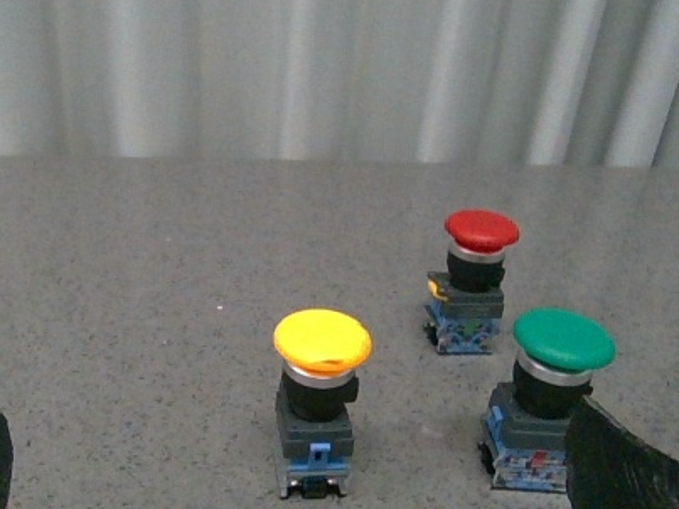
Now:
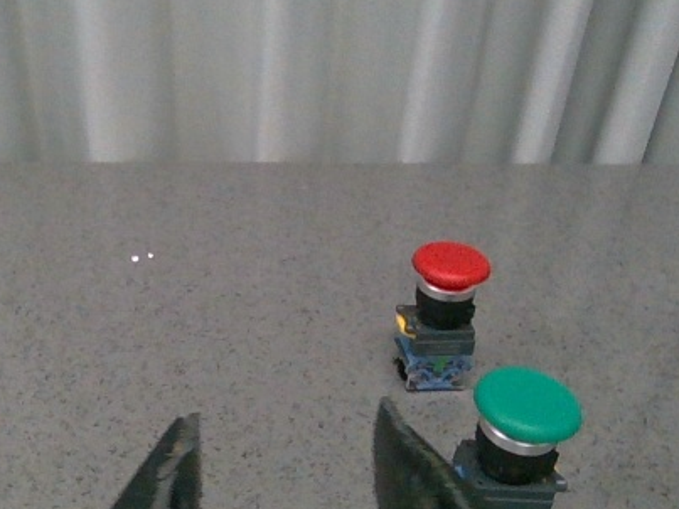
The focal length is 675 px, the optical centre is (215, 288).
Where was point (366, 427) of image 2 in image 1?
[401, 384]
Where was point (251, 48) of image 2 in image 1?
[278, 48]
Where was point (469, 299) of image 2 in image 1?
[499, 261]
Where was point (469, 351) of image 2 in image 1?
[498, 314]
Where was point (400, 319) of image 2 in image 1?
[431, 284]
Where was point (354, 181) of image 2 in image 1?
[375, 177]
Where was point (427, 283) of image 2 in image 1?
[458, 246]
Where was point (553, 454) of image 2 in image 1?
[587, 387]
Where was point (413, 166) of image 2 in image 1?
[432, 165]
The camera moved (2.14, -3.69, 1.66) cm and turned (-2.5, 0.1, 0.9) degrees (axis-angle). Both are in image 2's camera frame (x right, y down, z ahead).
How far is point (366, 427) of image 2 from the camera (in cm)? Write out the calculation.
In image 1: (401, 384)
Lens distortion: small
With the camera's turn undone = (401, 384) rotated by (2.5, -0.1, -0.9) degrees = (400, 351)
Shift in y = 351 - 427 = -76 px
Pixels from centre = 351 - 288 = 63 px
Depth = (focal length × move down - pixels from centre × move ahead) / shift = (675 × (-3.69) - 63 × 1.66) / (-76) = (-2490.75 - 104.58) / (-76) = -2595.33 / (-76) = 34.1 cm
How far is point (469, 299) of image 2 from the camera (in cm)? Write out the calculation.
In image 1: (499, 261)
Lens distortion: small
With the camera's turn undone = (499, 261) rotated by (2.5, -0.1, -0.9) degrees = (498, 227)
Shift in y = 227 - 299 = -72 px
Pixels from centre = 227 - 288 = -61 px
Depth = (focal length × move down - pixels from centre × move ahead) / shift = (675 × (-3.69) - (-61) × 1.66) / (-72) = (-2490.75 - (-101.26)) / (-72) = -2389.49 / (-72) = 33.2 cm
